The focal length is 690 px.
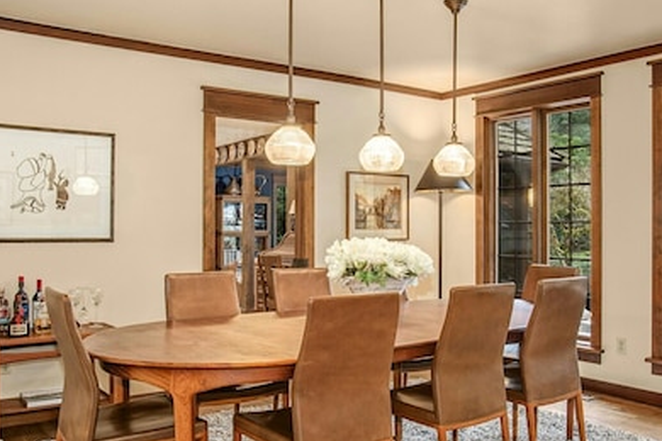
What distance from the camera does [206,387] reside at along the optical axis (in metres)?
2.38

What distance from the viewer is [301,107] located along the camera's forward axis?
210 inches

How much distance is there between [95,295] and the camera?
4.29m

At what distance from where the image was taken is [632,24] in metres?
4.16

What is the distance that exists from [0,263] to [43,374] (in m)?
0.73

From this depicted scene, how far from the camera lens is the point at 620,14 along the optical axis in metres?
3.97

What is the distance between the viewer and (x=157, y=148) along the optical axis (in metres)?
4.70

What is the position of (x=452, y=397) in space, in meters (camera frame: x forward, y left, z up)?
(2.77, -0.50, -0.73)

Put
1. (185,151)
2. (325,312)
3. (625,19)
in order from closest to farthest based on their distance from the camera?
(325,312) → (625,19) → (185,151)

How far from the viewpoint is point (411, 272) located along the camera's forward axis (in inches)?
134

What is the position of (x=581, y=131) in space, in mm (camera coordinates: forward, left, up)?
(5171, -1900, 672)

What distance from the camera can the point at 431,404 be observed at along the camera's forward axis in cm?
283

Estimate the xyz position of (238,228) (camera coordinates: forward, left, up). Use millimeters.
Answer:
(8574, 1139, -103)

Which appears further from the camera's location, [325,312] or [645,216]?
[645,216]

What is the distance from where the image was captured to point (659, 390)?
450cm

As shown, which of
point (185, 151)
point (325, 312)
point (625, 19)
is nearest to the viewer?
point (325, 312)

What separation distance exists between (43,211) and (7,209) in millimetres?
196

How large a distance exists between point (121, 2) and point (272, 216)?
506cm

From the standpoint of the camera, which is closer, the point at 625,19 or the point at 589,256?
the point at 625,19

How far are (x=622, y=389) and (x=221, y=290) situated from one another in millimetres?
2951

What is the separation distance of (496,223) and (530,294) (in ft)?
5.20

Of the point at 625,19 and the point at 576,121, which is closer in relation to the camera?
the point at 625,19

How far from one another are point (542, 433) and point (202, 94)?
3.15 metres
